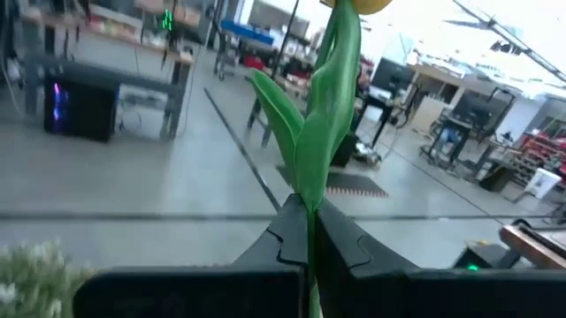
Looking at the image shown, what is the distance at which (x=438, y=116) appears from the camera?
201.66 inches

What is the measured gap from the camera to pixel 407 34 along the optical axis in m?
4.355

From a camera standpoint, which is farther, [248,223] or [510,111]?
[510,111]

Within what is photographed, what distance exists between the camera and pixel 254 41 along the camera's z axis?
5341 mm

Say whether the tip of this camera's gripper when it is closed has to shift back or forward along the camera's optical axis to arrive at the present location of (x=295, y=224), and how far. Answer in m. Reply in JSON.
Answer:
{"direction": "back", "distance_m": 0.030}

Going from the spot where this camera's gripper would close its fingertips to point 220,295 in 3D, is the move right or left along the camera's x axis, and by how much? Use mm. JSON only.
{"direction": "left", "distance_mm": 18}

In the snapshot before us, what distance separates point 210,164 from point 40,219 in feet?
4.447

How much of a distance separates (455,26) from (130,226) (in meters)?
4.961

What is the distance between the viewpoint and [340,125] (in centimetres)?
11.0

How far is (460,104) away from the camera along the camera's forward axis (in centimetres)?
492.3

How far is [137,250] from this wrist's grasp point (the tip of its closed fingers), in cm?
175.9

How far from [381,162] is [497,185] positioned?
7.513 ft

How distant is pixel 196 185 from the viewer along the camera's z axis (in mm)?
2339

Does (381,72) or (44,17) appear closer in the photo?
(44,17)

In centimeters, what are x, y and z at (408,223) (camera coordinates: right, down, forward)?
(131.7, 65.9, 304.6)

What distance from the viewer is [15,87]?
7.892 ft

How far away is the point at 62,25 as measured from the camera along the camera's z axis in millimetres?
2153

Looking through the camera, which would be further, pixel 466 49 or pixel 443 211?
pixel 466 49

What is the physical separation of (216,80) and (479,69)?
15.123 feet

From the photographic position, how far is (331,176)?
3.453 m

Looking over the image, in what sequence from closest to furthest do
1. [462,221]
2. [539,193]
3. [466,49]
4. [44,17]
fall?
1. [44,17]
2. [462,221]
3. [466,49]
4. [539,193]

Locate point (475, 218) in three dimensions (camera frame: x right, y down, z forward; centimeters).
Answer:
(259.5, 78.0, 386.3)

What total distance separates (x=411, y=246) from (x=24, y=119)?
11.493 feet

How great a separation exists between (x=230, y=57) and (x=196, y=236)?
189.32 inches

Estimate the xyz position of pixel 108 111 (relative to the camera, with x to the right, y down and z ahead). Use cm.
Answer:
(-143.1, -40.3, 230.5)

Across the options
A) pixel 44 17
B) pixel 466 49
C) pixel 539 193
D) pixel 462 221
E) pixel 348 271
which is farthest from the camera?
pixel 539 193

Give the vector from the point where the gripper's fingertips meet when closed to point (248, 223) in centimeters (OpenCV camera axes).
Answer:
(-28.5, 44.2, 203.4)
